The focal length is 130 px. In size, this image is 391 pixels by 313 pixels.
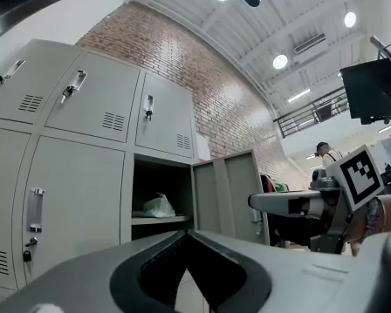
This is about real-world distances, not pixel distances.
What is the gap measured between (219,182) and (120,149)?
356mm

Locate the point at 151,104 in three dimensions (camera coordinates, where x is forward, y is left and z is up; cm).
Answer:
(52.5, 18.2, 22.1)

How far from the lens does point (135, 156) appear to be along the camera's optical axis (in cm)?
41.3

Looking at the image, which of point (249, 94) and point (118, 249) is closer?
point (118, 249)

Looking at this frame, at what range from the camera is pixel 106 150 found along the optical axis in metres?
0.341

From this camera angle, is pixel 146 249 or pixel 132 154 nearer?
pixel 146 249

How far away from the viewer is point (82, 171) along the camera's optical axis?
10.87 inches

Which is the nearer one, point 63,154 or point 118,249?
point 118,249

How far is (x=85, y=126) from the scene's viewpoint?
31.8cm

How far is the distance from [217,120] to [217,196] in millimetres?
1415

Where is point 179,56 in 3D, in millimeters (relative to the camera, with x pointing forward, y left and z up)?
(1720, 209, 1496)

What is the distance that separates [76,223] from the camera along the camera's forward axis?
22.3 cm

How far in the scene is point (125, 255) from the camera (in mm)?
57

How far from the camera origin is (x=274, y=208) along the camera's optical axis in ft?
0.555

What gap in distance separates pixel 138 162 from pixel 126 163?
2.84 inches

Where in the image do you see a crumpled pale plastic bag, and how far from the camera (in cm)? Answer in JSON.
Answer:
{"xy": [159, 205], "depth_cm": 45.0}

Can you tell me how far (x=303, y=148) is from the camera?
3.812 meters

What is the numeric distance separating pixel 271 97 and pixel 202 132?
187.16 inches
